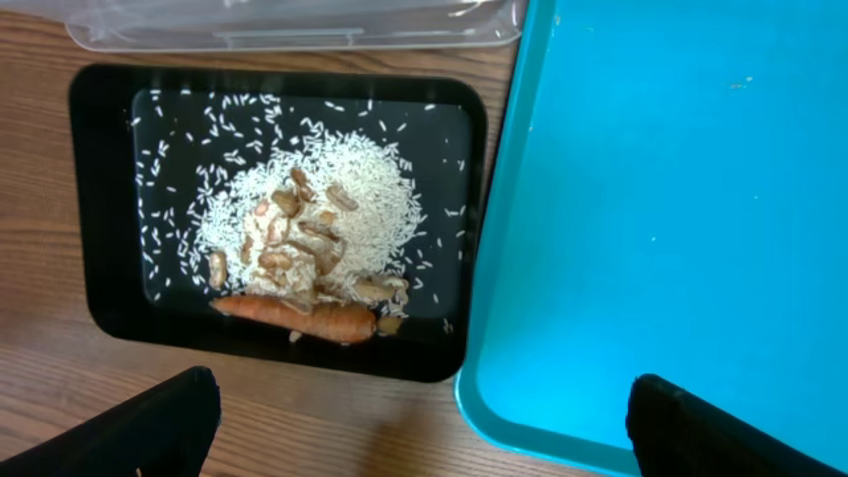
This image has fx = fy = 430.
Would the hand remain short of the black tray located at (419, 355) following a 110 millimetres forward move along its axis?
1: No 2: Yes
2
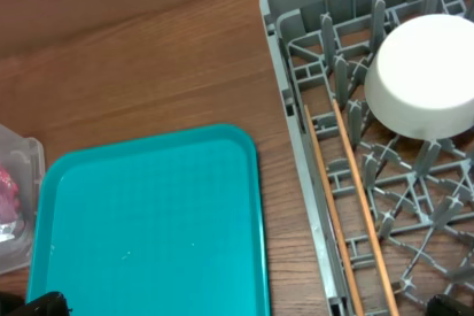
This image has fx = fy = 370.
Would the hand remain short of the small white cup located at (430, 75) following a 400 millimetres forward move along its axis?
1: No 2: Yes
1
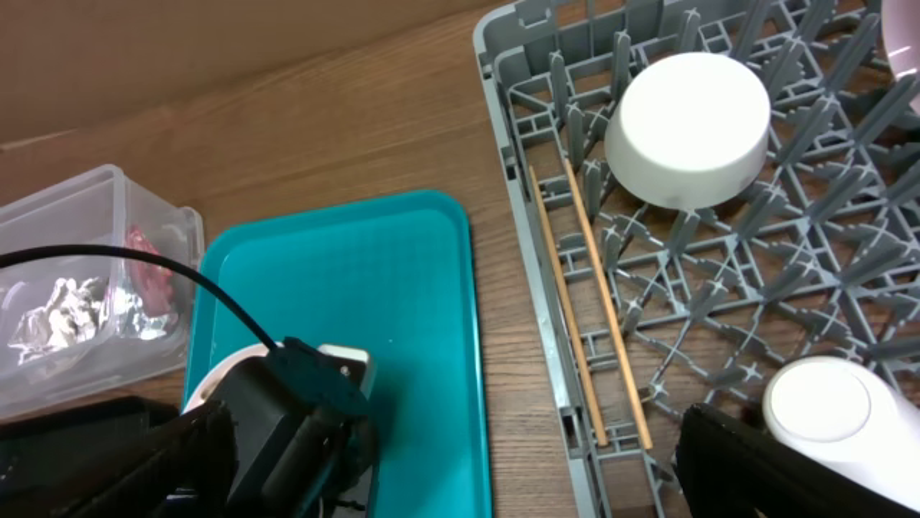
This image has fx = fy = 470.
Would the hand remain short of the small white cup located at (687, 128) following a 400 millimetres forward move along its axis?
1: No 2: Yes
1
